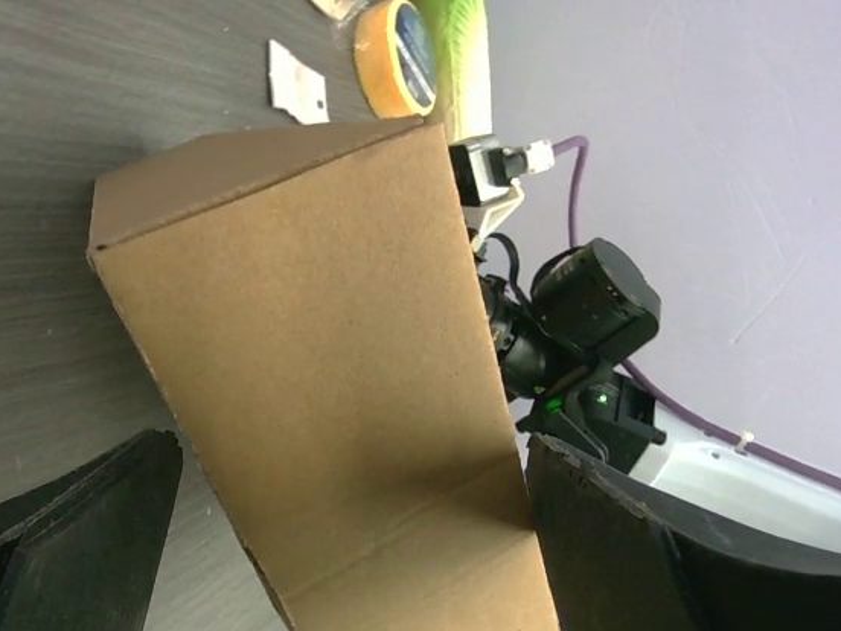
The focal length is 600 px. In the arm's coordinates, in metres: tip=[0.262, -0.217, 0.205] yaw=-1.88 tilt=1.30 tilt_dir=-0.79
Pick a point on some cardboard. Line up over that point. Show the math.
Cardboard: at (287, 270)
Spot straight below the gripper: (350, 442)
Error right in the image ≈ -0.043 m
Error up in the image ≈ 0.030 m
Image right, in the arm's axes = (cos(yaw), sin(yaw)) = (cos(-1.88), sin(-1.88)) = (-0.304, -0.953)
Image up, in the arm's axes = (-sin(yaw), cos(yaw)) = (0.953, -0.304)
Move = error right × image right + error up × image up = -0.043 × (-0.304, -0.953) + 0.030 × (0.953, -0.304) = (0.042, 0.032) m
Target = tip + move = (0.262, -0.217) + (0.042, 0.032) = (0.304, -0.185) m
Length of the move = √(0.042² + 0.032²) = 0.053 m
Lined up already (within 0.02 m)? 0.053 ≥ 0.02, so no
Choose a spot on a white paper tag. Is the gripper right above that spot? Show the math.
White paper tag: at (296, 84)
Spot straight below the gripper: (350, 442)
Error right in the image ≈ 0.214 m (measured in the arm's xy plane; from this camera angle, the point appears left of the landing spot)
Error up in the image ≈ 0.283 m
Image right, in the arm's axes = (cos(yaw), sin(yaw)) = (cos(-1.88), sin(-1.88)) = (-0.304, -0.953)
Image up, in the arm's axes = (-sin(yaw), cos(yaw)) = (0.953, -0.304)
Move = error right × image right + error up × image up = 0.214 × (-0.304, -0.953) + 0.283 × (0.953, -0.304) = (0.205, -0.290) m
Target = tip + move = (0.262, -0.217) + (0.205, -0.290) = (0.467, -0.507) m
Length of the move = √(0.205² + (-0.290)²) = 0.355 m
Lined up (within 0.02 m)? 0.355 ≥ 0.02, so no
